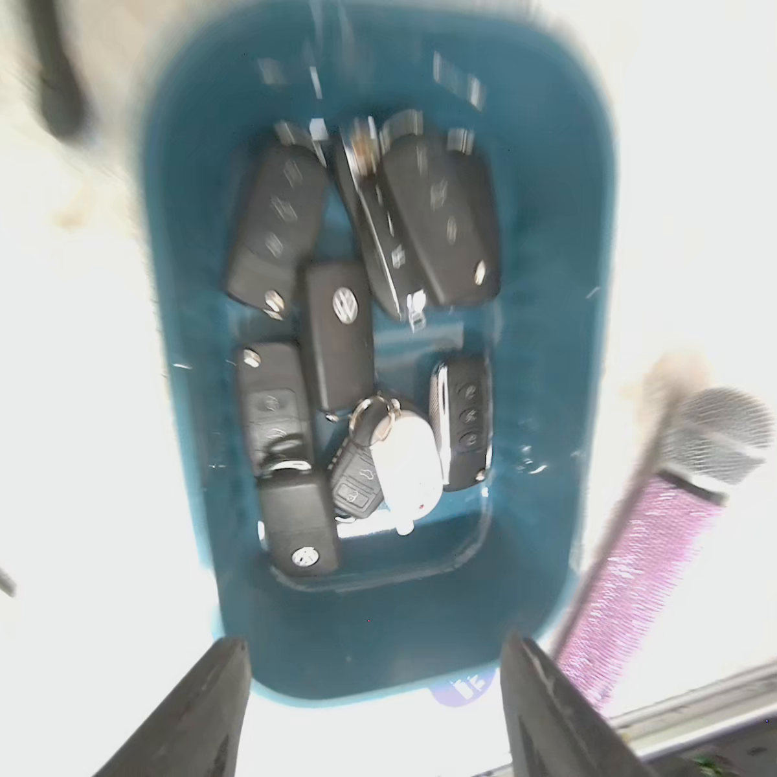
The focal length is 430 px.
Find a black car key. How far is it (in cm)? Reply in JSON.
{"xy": [283, 212], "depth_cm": 17.8}
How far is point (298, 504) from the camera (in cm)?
20.7
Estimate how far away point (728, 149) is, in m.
0.229
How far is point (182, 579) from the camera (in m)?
0.227
